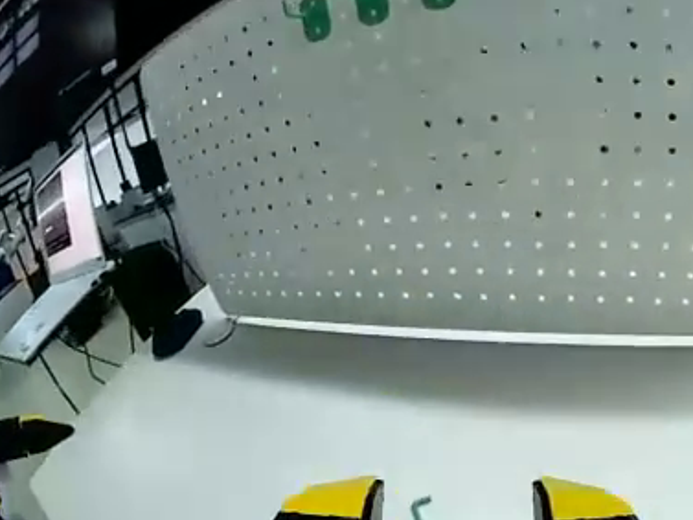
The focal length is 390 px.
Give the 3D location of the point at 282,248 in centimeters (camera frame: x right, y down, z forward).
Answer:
(-7.0, -1.2, 41.7)

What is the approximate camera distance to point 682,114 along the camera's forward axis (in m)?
0.175

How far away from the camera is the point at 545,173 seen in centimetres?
25.0

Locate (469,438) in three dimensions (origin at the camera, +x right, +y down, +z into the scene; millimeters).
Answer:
(86, 132, 254)

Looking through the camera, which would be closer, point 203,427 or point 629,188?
point 629,188

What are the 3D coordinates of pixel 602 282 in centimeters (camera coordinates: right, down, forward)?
(20.3, 1.5, 26.3)

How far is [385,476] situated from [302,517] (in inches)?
7.90

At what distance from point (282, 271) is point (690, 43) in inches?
17.03

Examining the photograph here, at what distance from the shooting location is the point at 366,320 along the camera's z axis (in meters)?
0.407

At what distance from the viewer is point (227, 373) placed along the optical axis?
430 mm

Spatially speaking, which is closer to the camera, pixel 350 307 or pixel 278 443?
pixel 278 443

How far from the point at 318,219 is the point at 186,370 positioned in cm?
27.2

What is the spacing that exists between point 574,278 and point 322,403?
247 millimetres

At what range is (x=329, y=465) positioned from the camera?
0.272m

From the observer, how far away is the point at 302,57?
0.985 feet

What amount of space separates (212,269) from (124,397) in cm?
22.0

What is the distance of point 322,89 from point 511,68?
0.152m

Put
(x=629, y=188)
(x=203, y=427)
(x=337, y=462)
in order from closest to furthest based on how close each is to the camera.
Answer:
(x=629, y=188) → (x=337, y=462) → (x=203, y=427)

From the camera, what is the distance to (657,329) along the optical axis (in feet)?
0.823

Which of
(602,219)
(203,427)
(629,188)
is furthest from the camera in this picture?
(203,427)

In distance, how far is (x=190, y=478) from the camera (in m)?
0.297

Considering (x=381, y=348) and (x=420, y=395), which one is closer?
(x=420, y=395)

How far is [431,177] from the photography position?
0.974 ft
